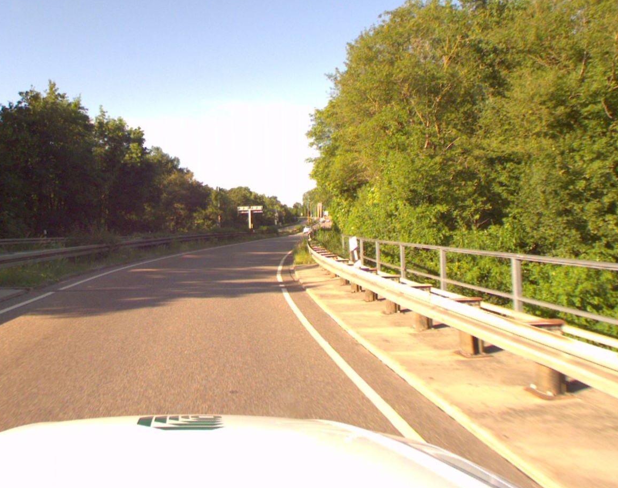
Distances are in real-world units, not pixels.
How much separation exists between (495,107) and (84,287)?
544 inches

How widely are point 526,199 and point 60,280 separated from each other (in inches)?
468

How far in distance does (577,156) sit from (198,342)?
14.4 meters

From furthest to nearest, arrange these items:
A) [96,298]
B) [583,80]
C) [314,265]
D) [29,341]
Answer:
[314,265] > [583,80] > [96,298] > [29,341]

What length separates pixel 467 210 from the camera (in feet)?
58.1

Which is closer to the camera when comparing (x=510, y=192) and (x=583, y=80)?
(x=583, y=80)

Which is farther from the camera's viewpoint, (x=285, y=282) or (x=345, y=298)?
(x=285, y=282)

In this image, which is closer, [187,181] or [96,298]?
[96,298]

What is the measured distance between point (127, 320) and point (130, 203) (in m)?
41.3

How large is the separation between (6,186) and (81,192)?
29.7ft

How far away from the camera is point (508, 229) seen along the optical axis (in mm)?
16158

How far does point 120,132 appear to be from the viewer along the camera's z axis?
153ft

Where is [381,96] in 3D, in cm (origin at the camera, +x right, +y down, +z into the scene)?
(233, -526, 1974)

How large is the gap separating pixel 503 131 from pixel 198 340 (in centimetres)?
1486

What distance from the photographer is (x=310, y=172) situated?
3562 cm

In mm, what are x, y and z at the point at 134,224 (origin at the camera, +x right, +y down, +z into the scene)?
(-18787, -1970, 52545)

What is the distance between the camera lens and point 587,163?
1598 cm

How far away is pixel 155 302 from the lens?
9.49 metres

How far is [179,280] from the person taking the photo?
13.3 m

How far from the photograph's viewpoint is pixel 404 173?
16.8m

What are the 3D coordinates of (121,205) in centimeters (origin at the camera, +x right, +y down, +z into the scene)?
(-1795, -354, 4655)

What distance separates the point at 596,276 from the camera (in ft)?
48.5

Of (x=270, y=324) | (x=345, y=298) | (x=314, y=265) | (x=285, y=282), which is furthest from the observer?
(x=314, y=265)
